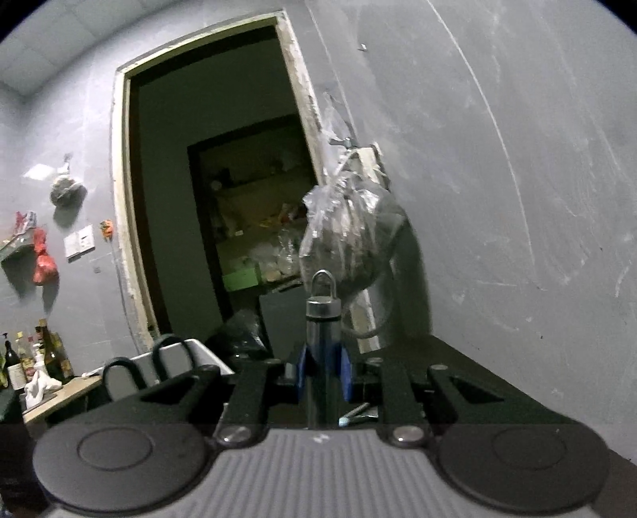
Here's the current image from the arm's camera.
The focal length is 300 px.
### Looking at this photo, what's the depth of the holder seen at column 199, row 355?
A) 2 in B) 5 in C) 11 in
C

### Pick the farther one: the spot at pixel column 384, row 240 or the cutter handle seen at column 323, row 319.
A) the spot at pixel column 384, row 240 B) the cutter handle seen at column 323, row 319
A

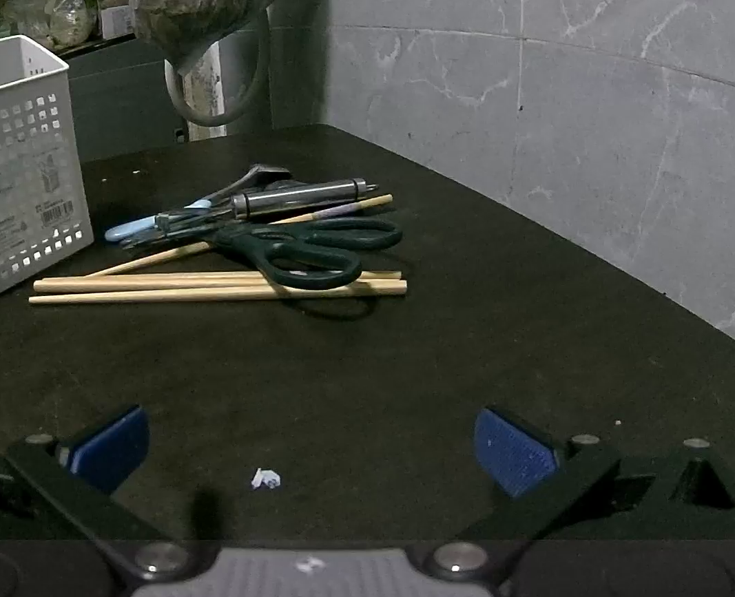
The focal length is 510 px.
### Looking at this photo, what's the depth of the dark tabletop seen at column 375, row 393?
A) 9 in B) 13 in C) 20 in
A

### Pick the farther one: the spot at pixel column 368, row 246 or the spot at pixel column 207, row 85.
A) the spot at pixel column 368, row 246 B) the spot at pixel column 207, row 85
B

